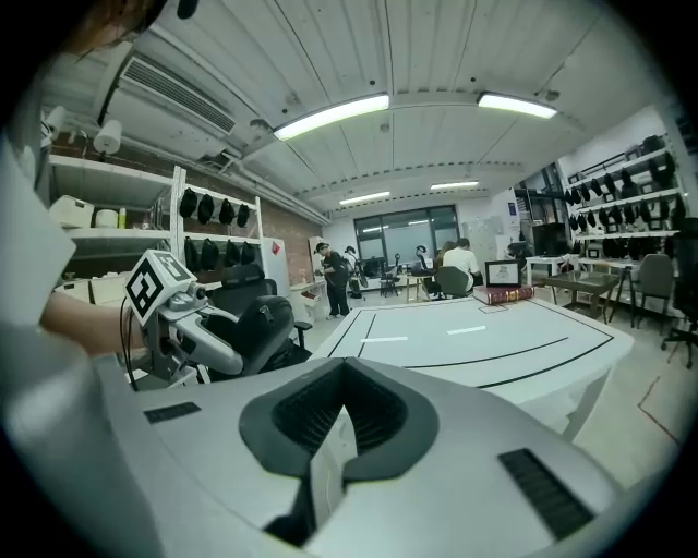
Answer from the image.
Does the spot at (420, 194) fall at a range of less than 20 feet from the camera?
yes

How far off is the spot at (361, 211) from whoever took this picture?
around 15.7 feet

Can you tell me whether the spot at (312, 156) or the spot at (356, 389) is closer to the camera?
the spot at (356, 389)

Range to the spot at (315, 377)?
around 0.3 feet

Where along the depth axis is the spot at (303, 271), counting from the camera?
around 12.0 feet

